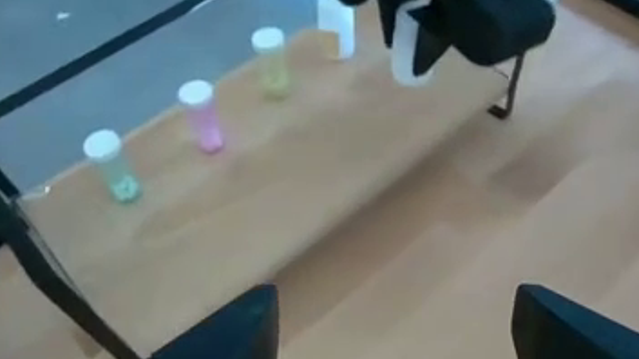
Q: If the robot moves its gripper to the left, does the gripper head away from the white cap @ (196,93)?
A: no
Q: Are the robot's fingers to the right of the small bottle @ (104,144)?
A: yes
Q: Does the gripper undershoot the small bottle with its fingertips when it advances 10 cm in its pointing direction?
A: yes
